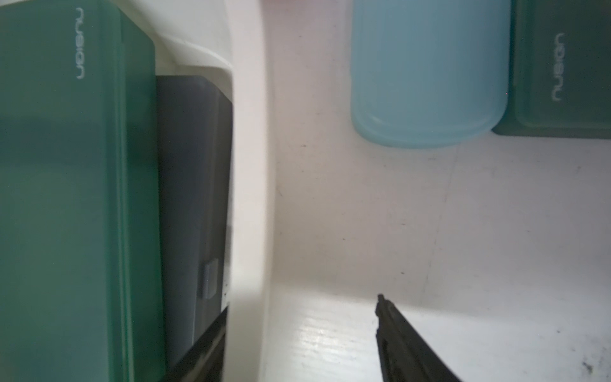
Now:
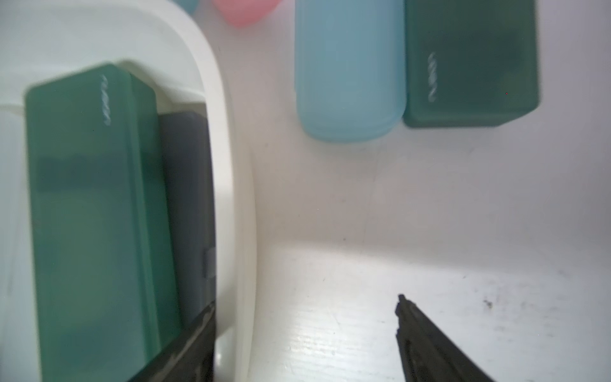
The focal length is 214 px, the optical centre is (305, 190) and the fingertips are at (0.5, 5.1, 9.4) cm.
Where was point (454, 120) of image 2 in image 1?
[580, 130]
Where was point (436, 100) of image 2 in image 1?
[561, 101]
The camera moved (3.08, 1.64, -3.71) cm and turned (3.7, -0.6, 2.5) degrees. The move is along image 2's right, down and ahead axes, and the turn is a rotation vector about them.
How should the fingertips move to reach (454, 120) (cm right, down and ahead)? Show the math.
In image 1: (580, 130)
Lens distortion: small
Corrected for the turn = (580, 130) rotated by (-3.7, 0.6, -2.5) degrees = (578, 132)
Shift in x = 578 − 454 = 124 px
Pixels from centre = 578 − 305 = 273 px
Depth = (focal length × move right − pixels from centre × move ahead) ÷ shift = (214 × 3.08 − 273 × (-3.71)) ÷ 124 = (659.12 − (-1012.83)) ÷ 124 = 1671.95 ÷ 124 = 13.5 cm
Right of the camera ≈ 9.4 cm
Down from the camera ≈ -4.1 cm
Offset = (right, down, depth) − fingertips = (9.4, -4.1, 13.5) − (0.5, 5.1, 9.4) = (8.9, -9.2, 4.1) cm
Is that point where the fingertips would close? no
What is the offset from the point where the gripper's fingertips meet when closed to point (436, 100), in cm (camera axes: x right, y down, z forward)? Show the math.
In image 1: (561, 101)
Lens distortion: small
Corrected for the turn = (561, 101) rotated by (-3.7, 0.6, -2.5) degrees = (556, 105)
Shift in x = 556 − 436 = 120 px
Pixels from centre = 556 − 305 = 251 px
Depth = (focal length × move right − pixels from centre × move ahead) ÷ shift = (214 × 3.08 − 251 × (-3.71)) ÷ 120 = (659.12 − (-931.21)) ÷ 120 = 1590.33 ÷ 120 = 13.3 cm
Right of the camera ≈ 8.2 cm
Down from the camera ≈ -5.2 cm
Offset = (right, down, depth) − fingertips = (8.2, -5.2, 13.3) − (0.5, 5.1, 9.4) = (7.7, -10.3, 3.9) cm
Is that point where the fingertips would close? no
